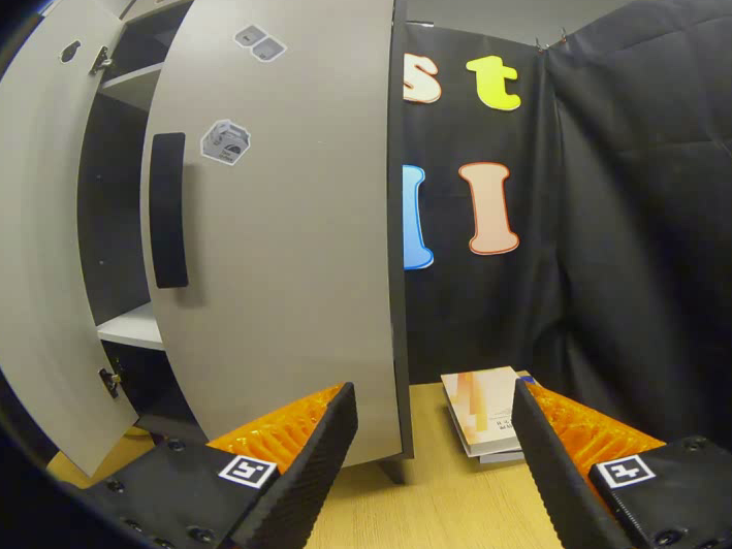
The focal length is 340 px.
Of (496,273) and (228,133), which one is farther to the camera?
(496,273)

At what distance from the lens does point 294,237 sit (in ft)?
1.075

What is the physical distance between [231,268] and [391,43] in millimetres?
336

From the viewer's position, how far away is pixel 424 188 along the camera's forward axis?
0.874 meters

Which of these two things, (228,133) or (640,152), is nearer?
(228,133)

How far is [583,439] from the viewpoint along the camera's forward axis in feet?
0.271

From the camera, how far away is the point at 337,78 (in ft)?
0.978

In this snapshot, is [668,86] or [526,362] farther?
[526,362]

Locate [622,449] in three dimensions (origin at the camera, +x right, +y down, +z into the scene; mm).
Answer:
(78, 70, 69)

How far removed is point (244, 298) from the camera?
326mm

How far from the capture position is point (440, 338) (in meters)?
0.929

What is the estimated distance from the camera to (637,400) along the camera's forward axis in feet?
2.081

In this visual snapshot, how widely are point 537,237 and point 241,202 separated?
3.120 ft

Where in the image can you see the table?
(434, 528)

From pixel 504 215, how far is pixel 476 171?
177 millimetres

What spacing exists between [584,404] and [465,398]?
600 mm

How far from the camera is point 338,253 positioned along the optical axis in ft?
1.121

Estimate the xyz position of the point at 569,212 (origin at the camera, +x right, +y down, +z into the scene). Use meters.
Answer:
(0.655, -0.225, 0.898)
